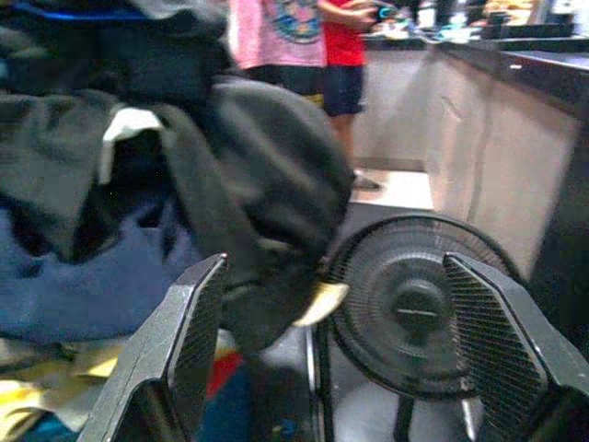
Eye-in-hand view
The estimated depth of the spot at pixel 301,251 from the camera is 267 millimeters.
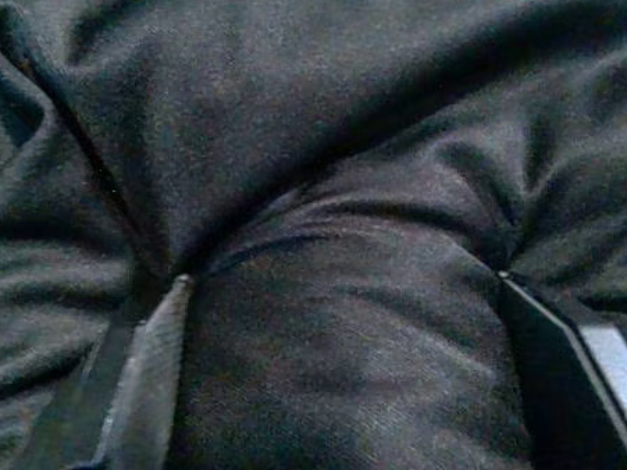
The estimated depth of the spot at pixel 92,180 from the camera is 100 millimeters.
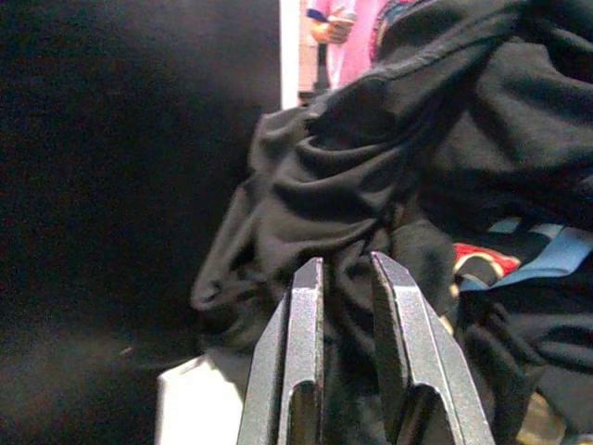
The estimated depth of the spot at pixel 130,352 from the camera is 182 millimeters.
